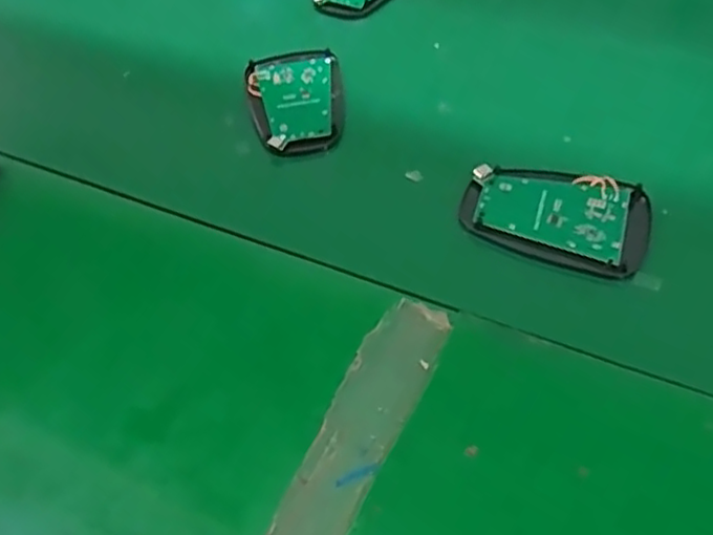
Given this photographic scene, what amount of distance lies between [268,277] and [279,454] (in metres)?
0.104

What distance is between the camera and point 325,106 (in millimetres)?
458

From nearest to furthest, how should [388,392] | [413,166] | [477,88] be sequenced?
[388,392]
[413,166]
[477,88]

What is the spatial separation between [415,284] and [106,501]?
0.181m

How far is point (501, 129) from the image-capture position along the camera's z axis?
435mm

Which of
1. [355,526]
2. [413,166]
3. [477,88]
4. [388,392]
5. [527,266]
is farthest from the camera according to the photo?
[477,88]

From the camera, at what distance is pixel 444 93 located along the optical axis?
46.2cm

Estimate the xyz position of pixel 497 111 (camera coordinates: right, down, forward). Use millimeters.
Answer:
(89, -99, 447)

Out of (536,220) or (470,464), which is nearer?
(470,464)

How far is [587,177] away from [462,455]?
18.3 centimetres

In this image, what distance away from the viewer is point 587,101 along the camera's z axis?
44.4cm

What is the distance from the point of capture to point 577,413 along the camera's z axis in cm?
31.3

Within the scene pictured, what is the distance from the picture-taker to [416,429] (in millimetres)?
311

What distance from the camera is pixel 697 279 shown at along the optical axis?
1.183ft

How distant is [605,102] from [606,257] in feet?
0.414

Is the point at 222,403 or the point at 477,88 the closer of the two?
the point at 222,403

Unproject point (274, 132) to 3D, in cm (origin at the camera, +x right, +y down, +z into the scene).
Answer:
(-5.3, -8.6, 44.1)

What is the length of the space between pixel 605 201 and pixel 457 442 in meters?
0.166

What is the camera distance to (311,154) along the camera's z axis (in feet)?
1.438

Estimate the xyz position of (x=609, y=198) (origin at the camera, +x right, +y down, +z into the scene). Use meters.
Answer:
(0.139, -0.038, 0.389)

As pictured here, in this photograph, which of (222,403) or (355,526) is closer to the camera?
(355,526)

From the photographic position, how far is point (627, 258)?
0.367 meters

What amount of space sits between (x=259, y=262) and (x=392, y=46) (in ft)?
0.683
